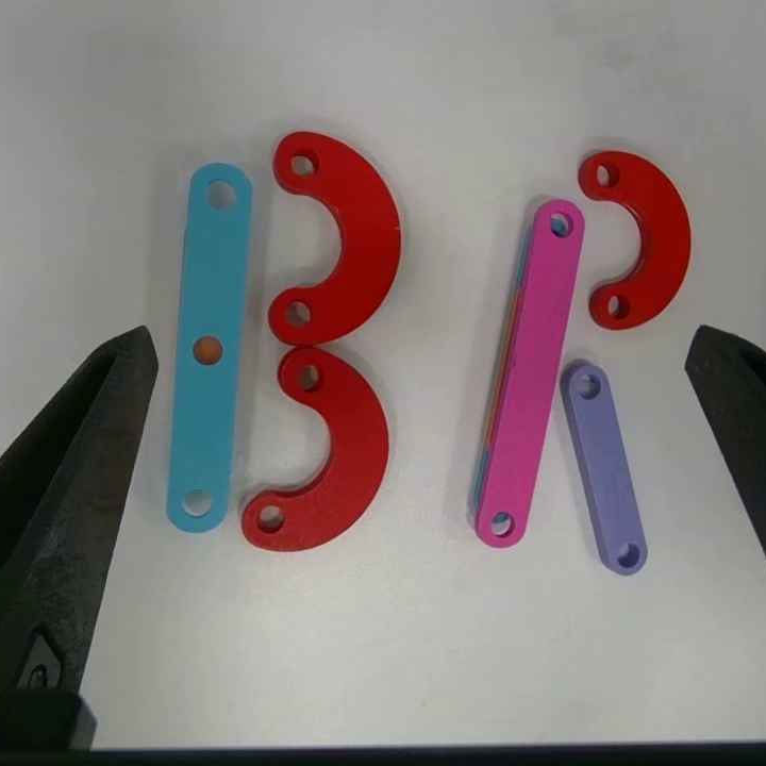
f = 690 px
Find the true width of the blue strip @ x=217, y=225. (Unit: inches) Format: JSON Answer: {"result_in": 0.8}
What's the real length of the blue strip @ x=217, y=225, longest dimension? (Unit: inches) Format: JSON Answer: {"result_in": 4.7}
Can I get the width of the pink strip @ x=553, y=248? (Unit: inches) Format: JSON Answer: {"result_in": 0.8}
If I drew a straight line from the blue strip @ x=217, y=225 to the pink strip @ x=553, y=248, how long would it be? (Unit: inches) Format: JSON Answer: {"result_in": 4.8}
